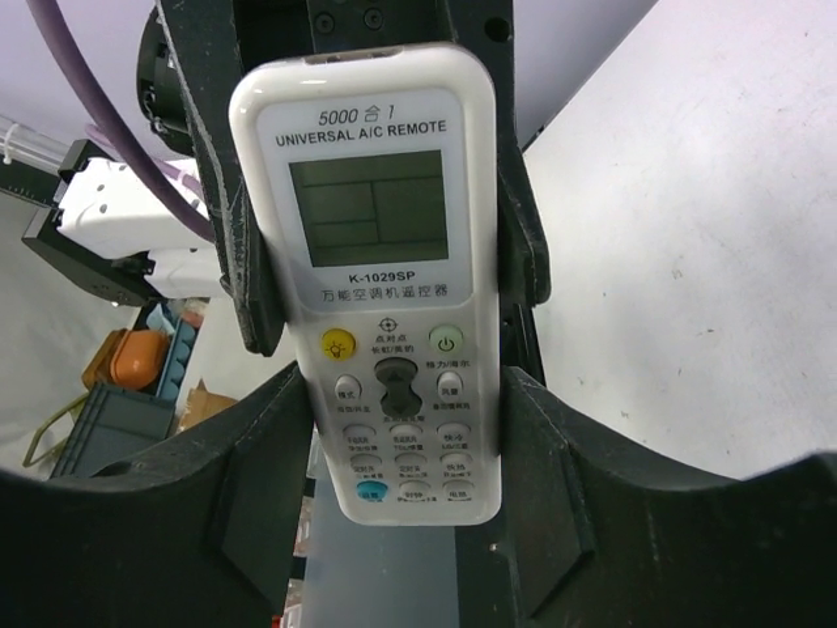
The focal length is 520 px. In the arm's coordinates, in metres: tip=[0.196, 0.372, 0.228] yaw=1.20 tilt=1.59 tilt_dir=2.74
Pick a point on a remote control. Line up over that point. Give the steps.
Remote control: at (364, 147)
Spot straight below the gripper: (814, 529)
Offset right in the image ≈ 0.058 m, ignoring height (the point only appears left of the landing spot because of the viewpoint)
Offset up in the image ≈ 0.001 m
Image right, in the arm's axes = (cos(yaw), sin(yaw)) = (cos(1.20), sin(1.20)) = (0.362, 0.932)
Image up, in the arm's axes = (-sin(yaw), cos(yaw)) = (-0.932, 0.362)
Move = offset right × image right + offset up × image up = 0.058 × (0.362, 0.932) + 0.001 × (-0.932, 0.362) = (0.020, 0.054) m
Target = tip + move = (0.196, 0.372) + (0.020, 0.054) = (0.216, 0.426) m
Distance to move = √(0.020² + 0.054²) = 0.058 m
Lined up to begin with (within 0.02 m)? 0.058 ≥ 0.02, so no
